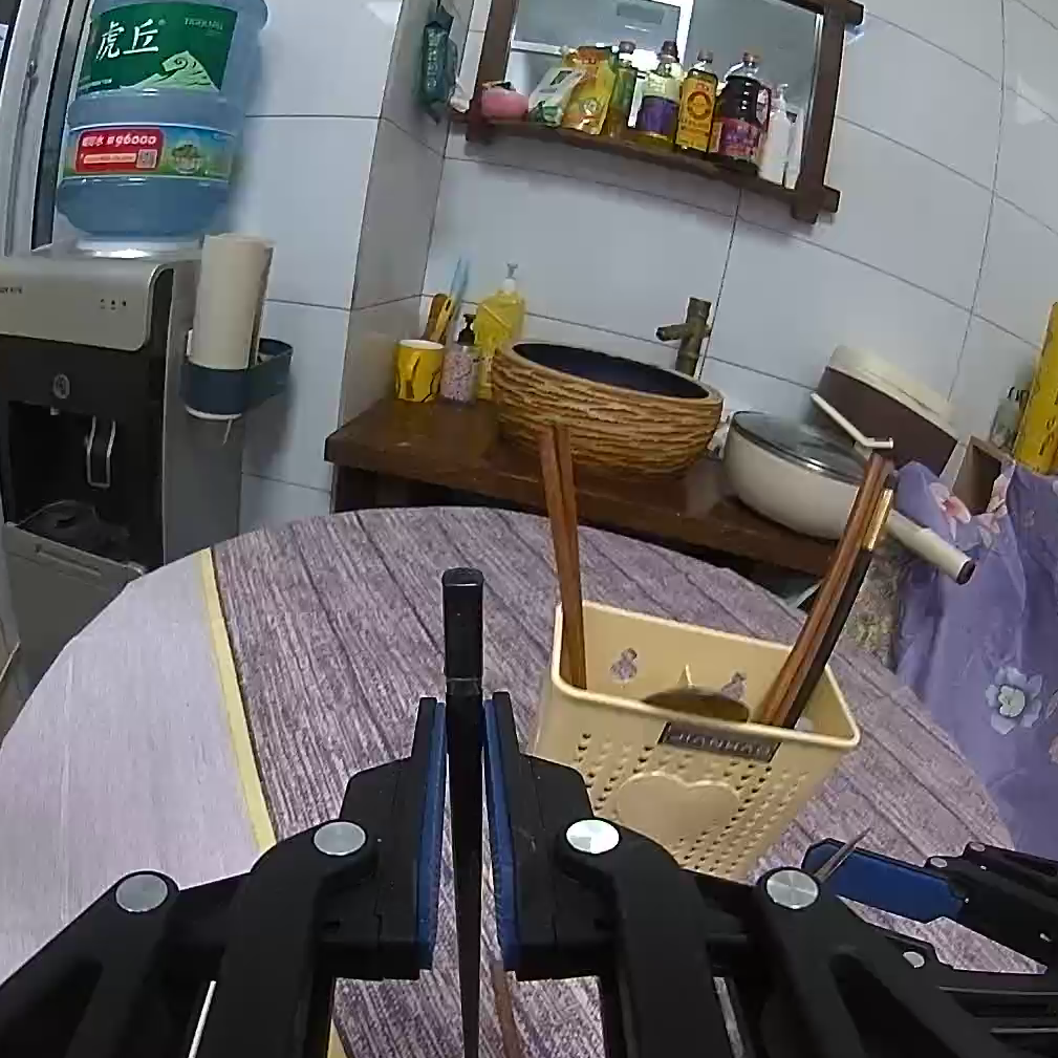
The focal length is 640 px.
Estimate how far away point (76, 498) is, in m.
0.824
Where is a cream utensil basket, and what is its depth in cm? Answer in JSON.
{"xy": [714, 789], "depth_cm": 25.0}
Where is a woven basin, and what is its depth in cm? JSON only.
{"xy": [632, 414], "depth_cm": 85.5}
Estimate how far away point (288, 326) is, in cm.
91.7
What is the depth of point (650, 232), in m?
1.110
